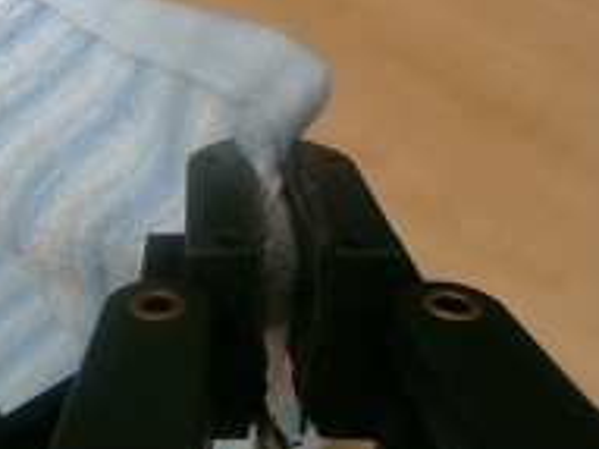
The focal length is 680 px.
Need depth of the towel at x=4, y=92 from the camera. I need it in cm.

about 12.5 centimetres

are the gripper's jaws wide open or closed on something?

closed on something

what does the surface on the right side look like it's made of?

it looks like light brown wood or a wood-like laminate.

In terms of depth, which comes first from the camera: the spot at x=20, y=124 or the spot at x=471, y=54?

the spot at x=20, y=124

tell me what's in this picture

a black gripper is pinching the corner of a blue and white striped towel above a light brown surface.

